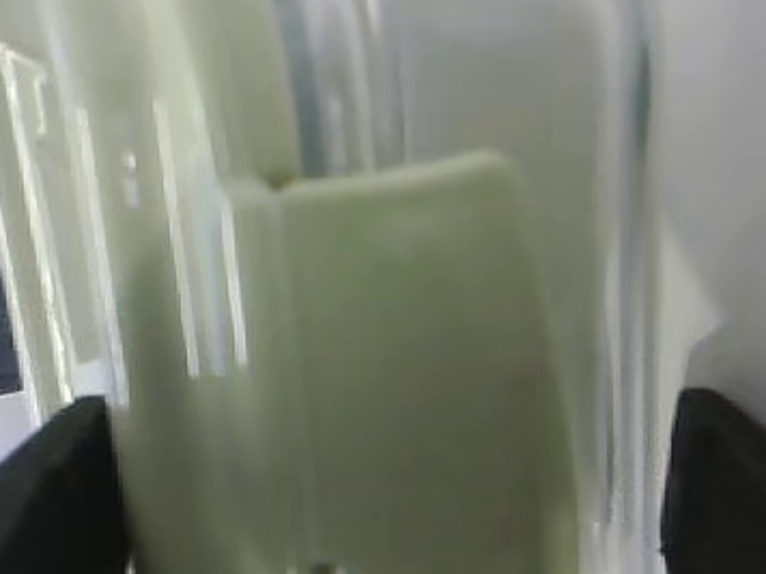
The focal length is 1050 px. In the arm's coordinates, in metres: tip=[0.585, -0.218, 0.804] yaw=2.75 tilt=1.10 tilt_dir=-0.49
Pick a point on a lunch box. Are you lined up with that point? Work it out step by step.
Lunch box: at (358, 196)
Where the gripper would land, going straight down: (393, 464)
Offset right in the picture ≈ 0.022 m (measured in the arm's xy plane; from this camera angle, the point appears left of the landing spot)
Offset up in the picture ≈ 0.041 m
Picture right, in the arm's axes = (cos(yaw), sin(yaw)) = (cos(2.75), sin(2.75)) = (-0.924, 0.382)
Picture up, in the arm's axes = (-sin(yaw), cos(yaw)) = (-0.382, -0.924)
Move = offset right * picture right + offset up * picture up = 0.022 * (-0.924, 0.382) + 0.041 * (-0.382, -0.924) = (-0.036, -0.029) m
New position = tip + move = (0.585, -0.218) + (-0.036, -0.029) = (0.549, -0.247) m
Length of the move = sqrt((-0.036)^2 + (-0.029)^2) = 0.046 m
Lined up (within 0.02 m)? 0.046 >= 0.02, so no
